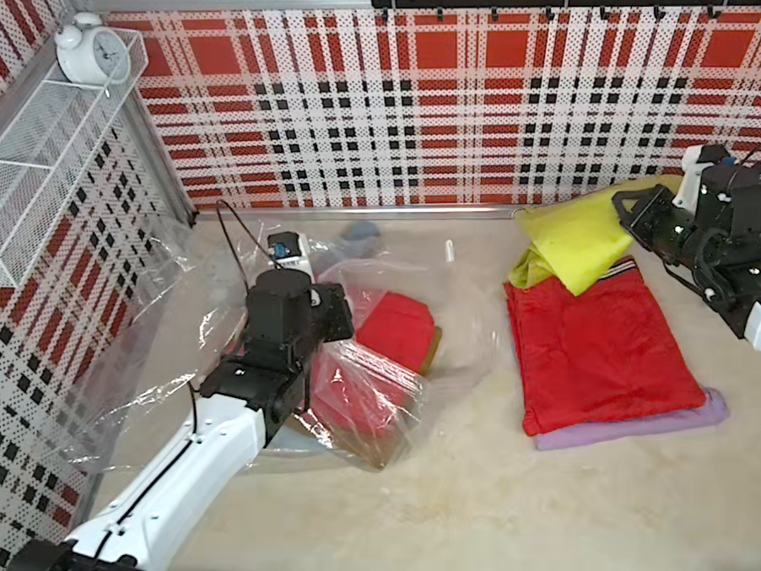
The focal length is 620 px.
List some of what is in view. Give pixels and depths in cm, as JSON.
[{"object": "purple folded trousers", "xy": [569, 438], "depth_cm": 90.9}, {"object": "white alarm clock", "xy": [94, 53], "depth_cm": 81.4}, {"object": "brown folded trousers", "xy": [376, 451], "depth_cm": 83.0}]
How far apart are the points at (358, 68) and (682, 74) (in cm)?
55.1
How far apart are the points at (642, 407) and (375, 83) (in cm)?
68.8
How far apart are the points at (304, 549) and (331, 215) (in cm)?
68.7
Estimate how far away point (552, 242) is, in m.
0.816
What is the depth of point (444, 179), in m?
1.249
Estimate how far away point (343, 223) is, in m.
1.228
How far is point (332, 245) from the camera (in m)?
1.051
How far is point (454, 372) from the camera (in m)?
0.968
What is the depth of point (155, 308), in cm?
104.9
